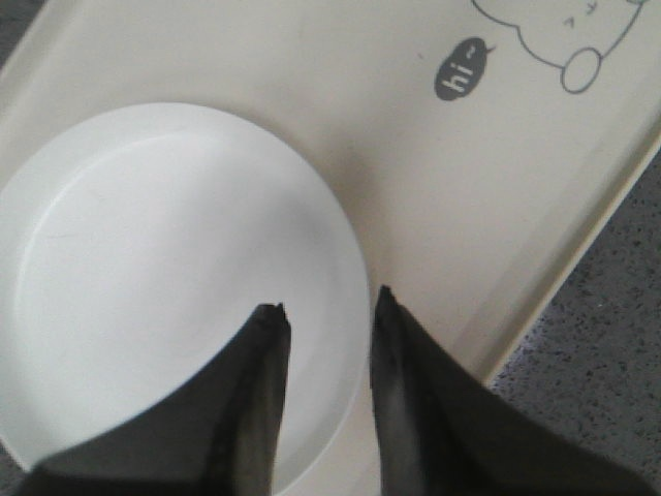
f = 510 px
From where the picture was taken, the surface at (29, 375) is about 241 millimetres away.
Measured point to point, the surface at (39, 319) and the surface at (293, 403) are 131 millimetres apart.
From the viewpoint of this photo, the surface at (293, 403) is 224 millimetres away.
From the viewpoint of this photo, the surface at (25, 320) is 247 millimetres away.
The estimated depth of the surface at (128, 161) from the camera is 247 millimetres.
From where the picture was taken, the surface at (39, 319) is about 248 millimetres away.
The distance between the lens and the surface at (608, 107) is 222 millimetres.
